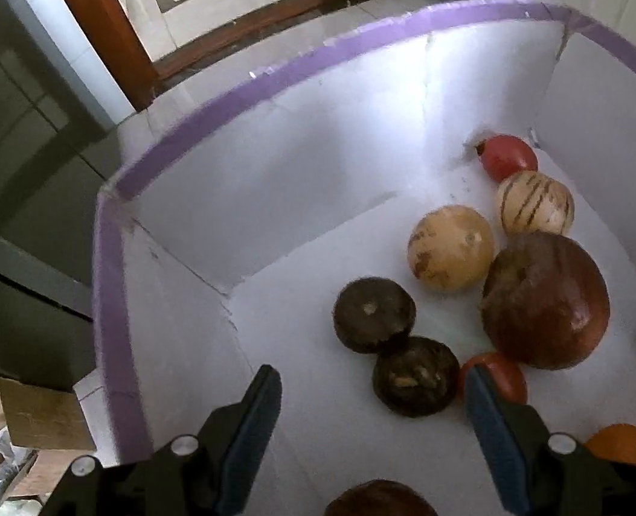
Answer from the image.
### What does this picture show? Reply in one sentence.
A gripper with two dark fingers is over a white bin with a purple rim that holds several round fruits or vegetables in brown, yellow, red and orange.

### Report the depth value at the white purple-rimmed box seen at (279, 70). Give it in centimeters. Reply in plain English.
13.0 cm.

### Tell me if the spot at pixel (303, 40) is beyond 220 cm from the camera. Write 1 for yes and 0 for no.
0

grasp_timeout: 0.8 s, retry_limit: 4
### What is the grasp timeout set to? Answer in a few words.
0.8 s

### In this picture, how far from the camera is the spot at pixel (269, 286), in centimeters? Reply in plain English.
Depth: 21.6 cm.

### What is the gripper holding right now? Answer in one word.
Nothing

